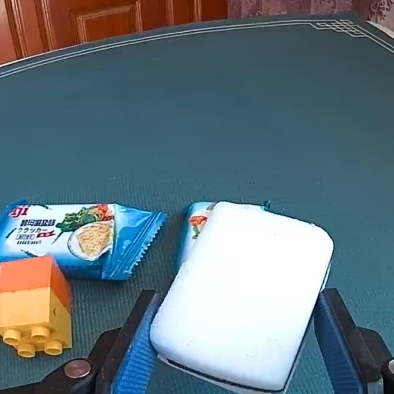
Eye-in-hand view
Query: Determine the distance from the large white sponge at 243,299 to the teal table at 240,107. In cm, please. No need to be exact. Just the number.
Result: 24
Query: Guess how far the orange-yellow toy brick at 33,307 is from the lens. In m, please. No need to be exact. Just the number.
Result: 0.15
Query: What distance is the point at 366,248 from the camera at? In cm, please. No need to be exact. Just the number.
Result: 20
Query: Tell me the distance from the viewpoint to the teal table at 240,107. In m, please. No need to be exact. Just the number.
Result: 0.32
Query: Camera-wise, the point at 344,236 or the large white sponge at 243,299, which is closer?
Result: large white sponge at 243,299
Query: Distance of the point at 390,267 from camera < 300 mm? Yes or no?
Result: yes
